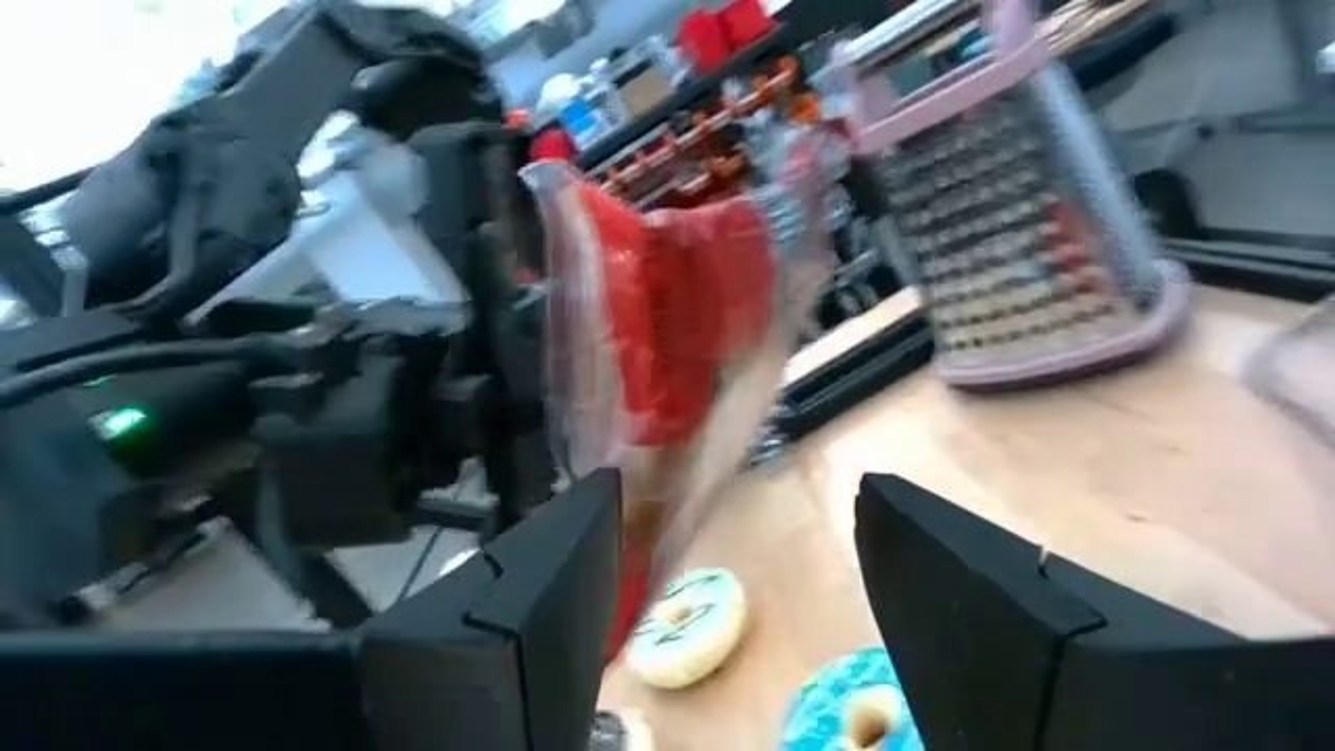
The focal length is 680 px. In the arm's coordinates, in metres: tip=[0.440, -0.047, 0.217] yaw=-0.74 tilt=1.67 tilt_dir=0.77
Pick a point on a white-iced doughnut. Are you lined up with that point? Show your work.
White-iced doughnut: at (689, 633)
Where the gripper would land, going straight down: below the image
Gap right in the image ~ -0.102 m
Gap up in the image ~ 0.250 m
Image right, in the arm's axes = (cos(yaw), sin(yaw)) = (cos(-0.74), sin(-0.74)) = (0.738, -0.674)
Image up, in the arm's axes = (-sin(yaw), cos(yaw)) = (0.674, 0.738)
Move = gap right * image right + gap up * image up = -0.102 * (0.738, -0.674) + 0.250 * (0.674, 0.738) = (0.093, 0.253) m
New position = tip + move = (0.440, -0.047) + (0.093, 0.253) = (0.533, 0.206) m
Distance to move = sqrt(0.093**2 + 0.253**2) = 0.270 m
Lined up (within 0.02 m)? 0.270 >= 0.02, so no
